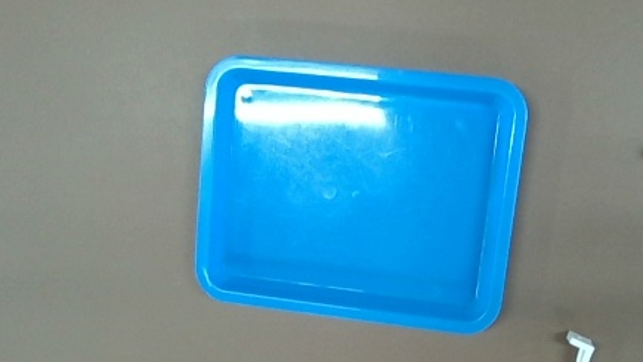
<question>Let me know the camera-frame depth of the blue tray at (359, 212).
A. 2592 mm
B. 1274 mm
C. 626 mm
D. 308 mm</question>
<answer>C</answer>
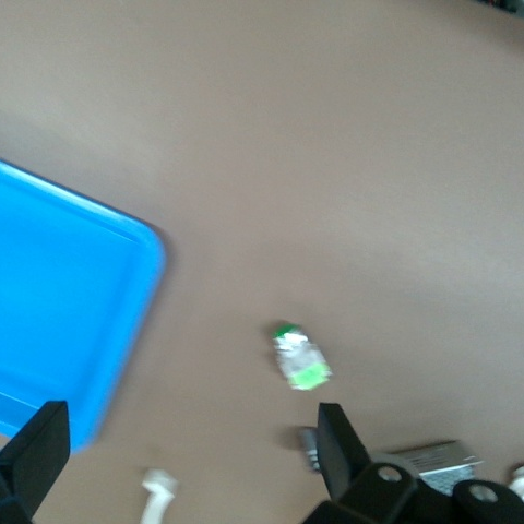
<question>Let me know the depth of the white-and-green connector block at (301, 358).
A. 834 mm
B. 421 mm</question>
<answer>B</answer>
